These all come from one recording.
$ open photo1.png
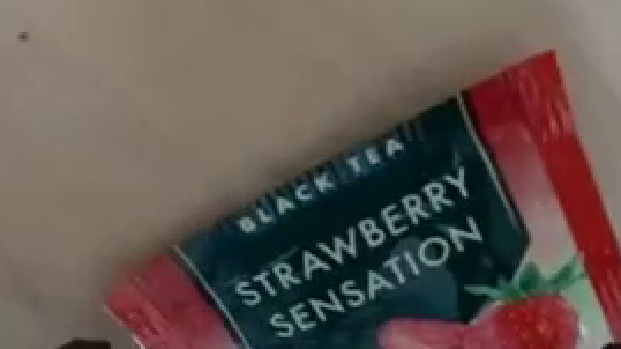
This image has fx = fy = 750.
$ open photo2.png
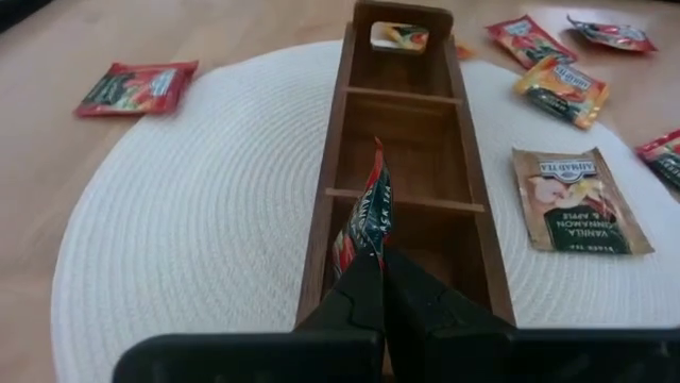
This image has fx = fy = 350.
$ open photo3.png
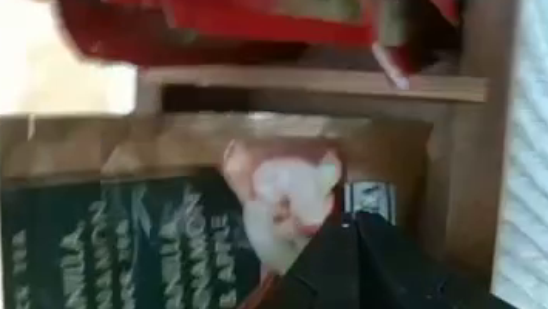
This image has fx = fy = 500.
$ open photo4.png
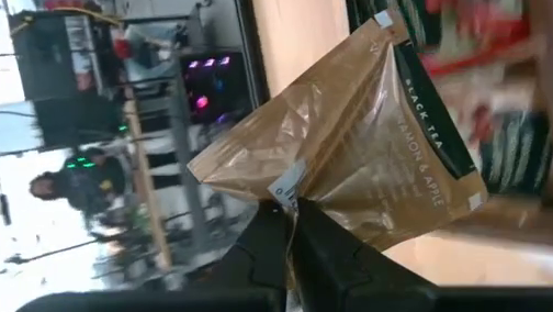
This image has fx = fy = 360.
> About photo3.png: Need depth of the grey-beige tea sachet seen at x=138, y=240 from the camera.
~102 millimeters.
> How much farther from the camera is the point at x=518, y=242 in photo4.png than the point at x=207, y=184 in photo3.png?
66 millimeters.
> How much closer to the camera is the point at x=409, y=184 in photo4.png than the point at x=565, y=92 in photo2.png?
173 millimeters.
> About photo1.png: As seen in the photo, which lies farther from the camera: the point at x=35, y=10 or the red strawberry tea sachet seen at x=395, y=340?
The red strawberry tea sachet seen at x=395, y=340.
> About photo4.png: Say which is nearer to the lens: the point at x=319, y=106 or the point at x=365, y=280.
The point at x=365, y=280.
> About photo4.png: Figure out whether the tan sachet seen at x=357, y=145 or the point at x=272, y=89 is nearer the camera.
The tan sachet seen at x=357, y=145.
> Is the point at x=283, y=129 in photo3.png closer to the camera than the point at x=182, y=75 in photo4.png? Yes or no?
Yes.
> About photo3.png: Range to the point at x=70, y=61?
~187 millimeters.
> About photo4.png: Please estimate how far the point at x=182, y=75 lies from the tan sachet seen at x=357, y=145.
~2590 millimeters.
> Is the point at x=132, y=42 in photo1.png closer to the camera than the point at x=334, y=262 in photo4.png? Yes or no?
No.
